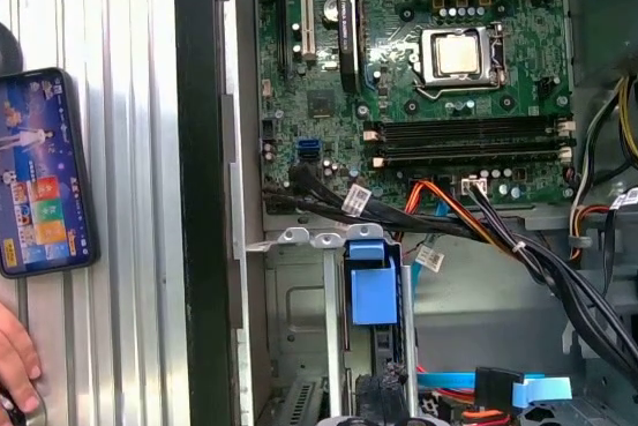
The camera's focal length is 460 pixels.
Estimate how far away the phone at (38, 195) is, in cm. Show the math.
Physical span ≈ 16.4 cm
Edges: (20, 73), (49, 270)
Span in the image = √((49 − 20)² + (270 − 73)²) = 199 px
Distance = focal length × physical span ÷ span in the image = 460 × 16.4 ÷ 199 = 37.9 cm
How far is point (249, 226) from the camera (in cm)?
31.8
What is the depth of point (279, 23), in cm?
35.8
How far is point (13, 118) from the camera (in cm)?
37.2
